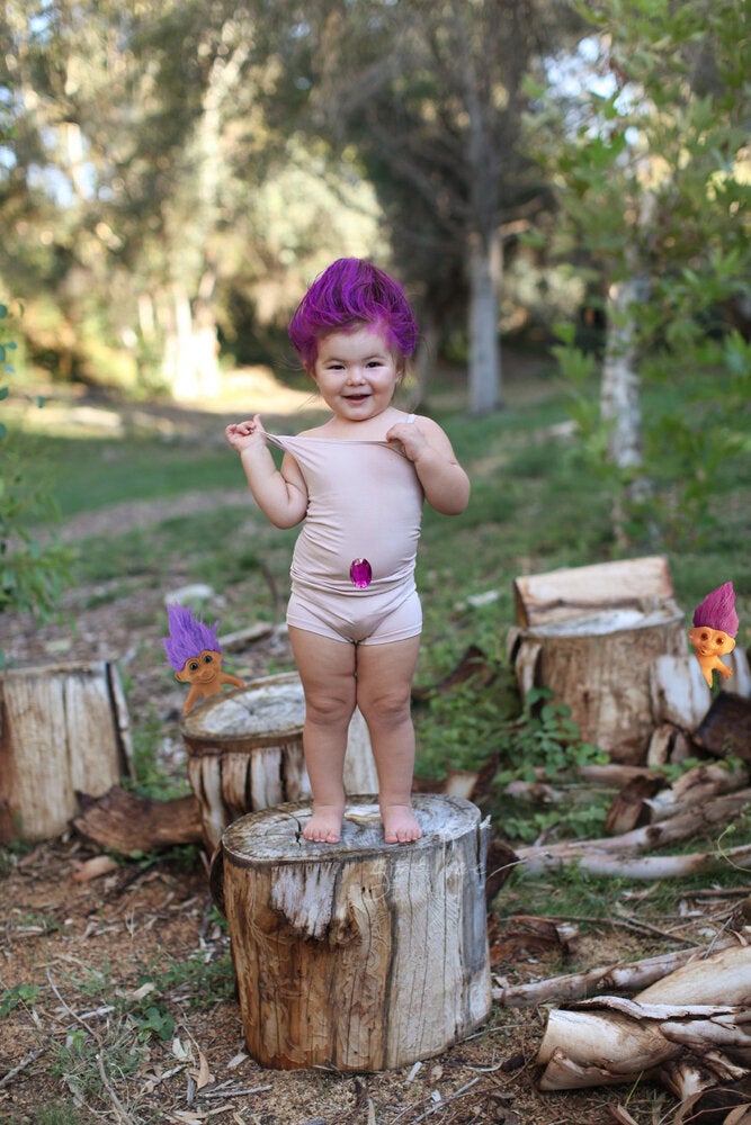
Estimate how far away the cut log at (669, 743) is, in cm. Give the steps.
Edges: (646, 752), (692, 752)
Physical span ≈ 16.2 cm
Apparent span = 692 - 646 = 46 px
Focal length ≈ 1000 px
Depth = focal length * physical span / apparent span = 1000 * 16.2 / 46 = 352.2 cm
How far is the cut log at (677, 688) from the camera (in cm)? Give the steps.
Edges: (690, 653), (690, 732)
Physical span ≈ 28.5 cm
Apparent span = 732 - 653 = 79 px
Depth = focal length * physical span / apparent span = 1000 * 28.5 / 79 = 360.8 cm
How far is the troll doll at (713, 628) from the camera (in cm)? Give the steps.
Edges: (727, 582), (711, 689)
Physical span ≈ 26.3 cm
Apparent span = sqrt((727 - 711)^2 + (689 - 582)^2) = 108 px
Depth = focal length * physical span / apparent span = 1000 * 26.3 / 108 = 243.5 cm
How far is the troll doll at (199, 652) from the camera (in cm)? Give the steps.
Edges: (170, 605), (212, 696)
Physical span ≈ 27.4 cm
Apparent span = sqrt((212 - 170)^2 + (696 - 605)^2) = 100 px
Depth = focal length * physical span / apparent span = 1000 * 27.4 / 100 = 274.0 cm
